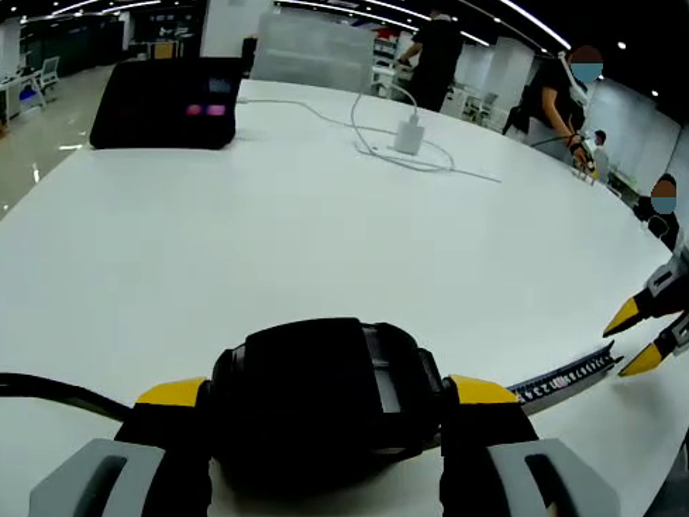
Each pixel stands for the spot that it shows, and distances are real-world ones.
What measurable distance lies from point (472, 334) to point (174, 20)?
18.055 feet

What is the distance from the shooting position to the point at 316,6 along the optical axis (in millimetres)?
4369

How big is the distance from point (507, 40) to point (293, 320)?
267.72 inches

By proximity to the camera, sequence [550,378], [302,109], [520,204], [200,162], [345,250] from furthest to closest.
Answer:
1. [302,109]
2. [520,204]
3. [200,162]
4. [345,250]
5. [550,378]

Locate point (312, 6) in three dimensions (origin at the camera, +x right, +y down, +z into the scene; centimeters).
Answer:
(-60.9, -504.4, 436.9)

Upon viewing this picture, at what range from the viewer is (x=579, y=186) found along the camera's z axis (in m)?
0.882

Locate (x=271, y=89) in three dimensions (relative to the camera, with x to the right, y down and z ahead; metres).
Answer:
(-0.216, -0.500, 0.763)

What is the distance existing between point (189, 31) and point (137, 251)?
17.052 feet

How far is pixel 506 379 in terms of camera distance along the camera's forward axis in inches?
7.26

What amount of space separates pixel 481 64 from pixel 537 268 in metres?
6.528

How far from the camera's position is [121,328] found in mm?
147

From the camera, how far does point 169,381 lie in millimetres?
135

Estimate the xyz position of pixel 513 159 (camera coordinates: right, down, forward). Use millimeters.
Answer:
(522, -295, 772)

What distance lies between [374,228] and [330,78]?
3.194 ft

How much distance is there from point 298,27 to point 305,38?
0.191 ft

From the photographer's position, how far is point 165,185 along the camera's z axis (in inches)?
10.88

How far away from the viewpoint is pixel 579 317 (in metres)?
0.258

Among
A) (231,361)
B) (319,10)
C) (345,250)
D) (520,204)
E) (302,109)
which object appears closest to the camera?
(231,361)

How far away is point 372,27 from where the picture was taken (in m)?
4.831

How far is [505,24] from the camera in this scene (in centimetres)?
362.2

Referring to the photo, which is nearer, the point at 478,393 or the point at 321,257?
the point at 478,393

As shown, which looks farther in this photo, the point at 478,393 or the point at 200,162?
the point at 200,162

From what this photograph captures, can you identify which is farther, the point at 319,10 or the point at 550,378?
the point at 319,10
